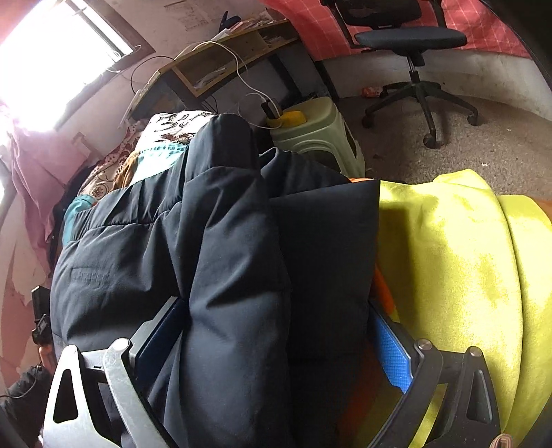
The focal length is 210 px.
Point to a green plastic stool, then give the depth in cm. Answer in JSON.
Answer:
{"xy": [317, 131], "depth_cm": 56.5}

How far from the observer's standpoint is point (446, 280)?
3.73 inches

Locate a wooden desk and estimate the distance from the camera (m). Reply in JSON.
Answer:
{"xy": [220, 65], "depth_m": 0.538}

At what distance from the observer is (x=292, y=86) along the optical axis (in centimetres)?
128.8

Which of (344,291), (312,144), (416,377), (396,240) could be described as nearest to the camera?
(416,377)

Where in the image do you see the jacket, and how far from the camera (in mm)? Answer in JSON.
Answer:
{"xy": [224, 261], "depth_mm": 84}

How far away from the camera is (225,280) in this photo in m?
0.081

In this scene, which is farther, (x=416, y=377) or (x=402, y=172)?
(x=402, y=172)

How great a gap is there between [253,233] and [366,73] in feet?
4.963

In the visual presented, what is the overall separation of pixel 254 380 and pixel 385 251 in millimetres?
119

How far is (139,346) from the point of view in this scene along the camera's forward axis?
0.207 feet

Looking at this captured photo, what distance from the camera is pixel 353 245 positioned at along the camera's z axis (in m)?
0.100

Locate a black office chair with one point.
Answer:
(410,41)

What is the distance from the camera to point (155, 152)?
29.3 centimetres

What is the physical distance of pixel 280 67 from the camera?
1.165 meters

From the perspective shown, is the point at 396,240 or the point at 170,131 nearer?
the point at 396,240

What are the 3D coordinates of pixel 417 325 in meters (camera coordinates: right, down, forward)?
(0.084, 0.050, 0.095)

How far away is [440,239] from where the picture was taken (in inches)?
4.37

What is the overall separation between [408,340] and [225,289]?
0.255 feet

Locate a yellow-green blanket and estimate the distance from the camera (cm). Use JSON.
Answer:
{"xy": [455, 269], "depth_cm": 9.4}

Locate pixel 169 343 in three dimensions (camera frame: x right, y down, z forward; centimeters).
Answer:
(-4.8, 4.9, 8.3)

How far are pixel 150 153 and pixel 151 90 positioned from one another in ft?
1.299
